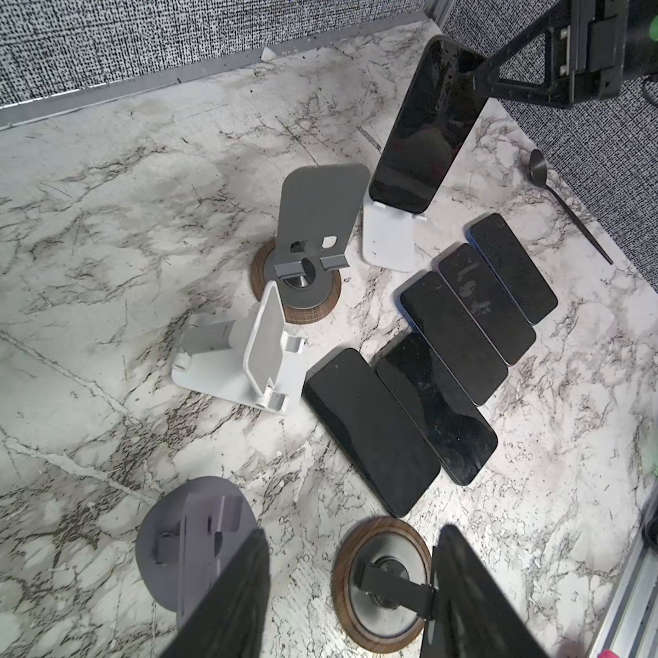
side-to-side offset of the grey stand at (210, 535) from fingertips
Roughly is fine.

Just about 3 inches to the left.

By how much should the gripper move forward to bring its tips level with the white block phone stand at (250, 373)? Roughly is fine.

Roughly 6 inches.

Moving forward 7 inches along where it's aimed, does the hand stay short of the grey stand at (210, 535)? Write 1 for yes and 0 for no.

0

